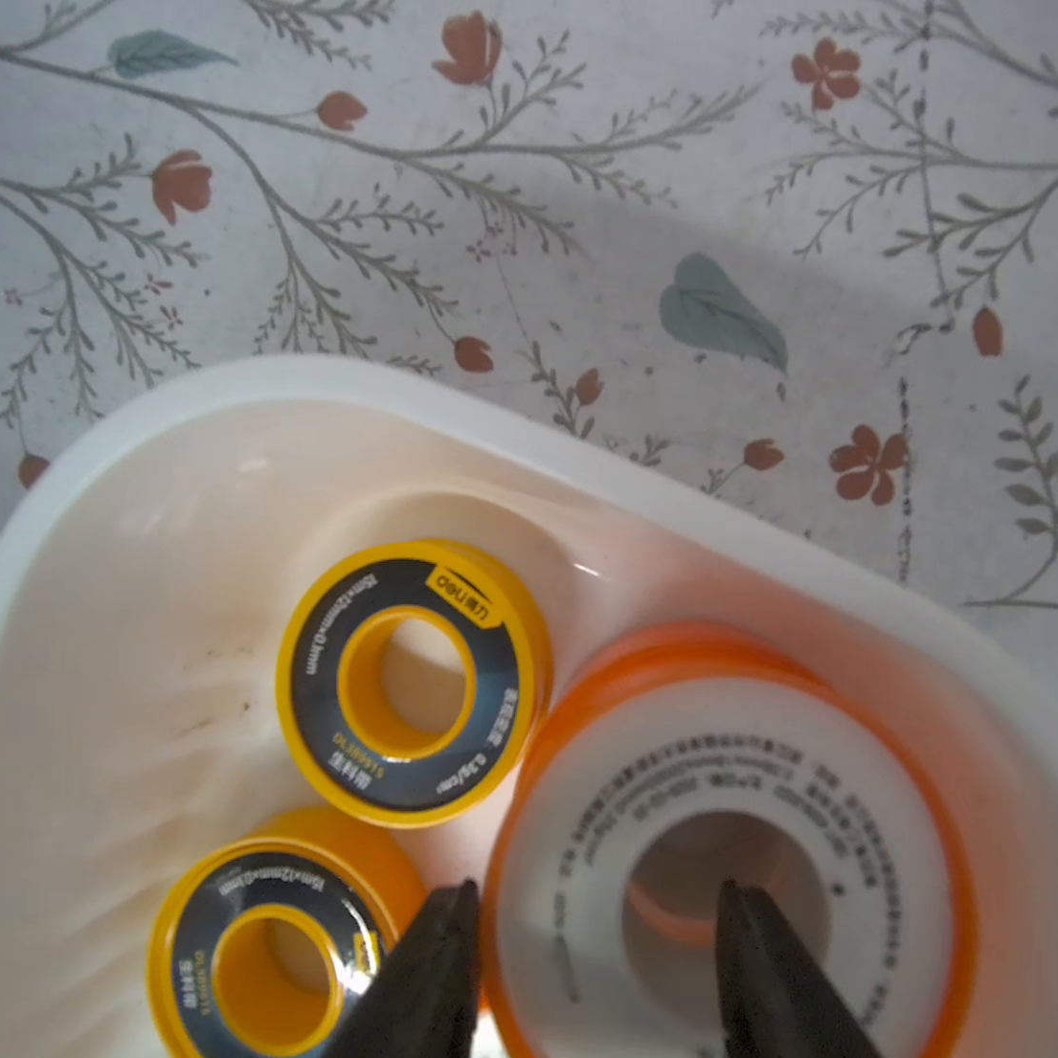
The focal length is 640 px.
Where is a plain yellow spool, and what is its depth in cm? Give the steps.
Pixel: (389, 772)
Edge pixels: (277, 683), (550, 683)
Size in pixels = 550 - 277 = 273 px
True size: about 5.7 cm
Distance = focal length * true size / size in pixels = 640 * 5.7 / 273 = 13.4 cm
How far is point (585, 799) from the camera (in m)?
0.097
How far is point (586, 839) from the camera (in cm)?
9.8
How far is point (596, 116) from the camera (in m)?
0.147
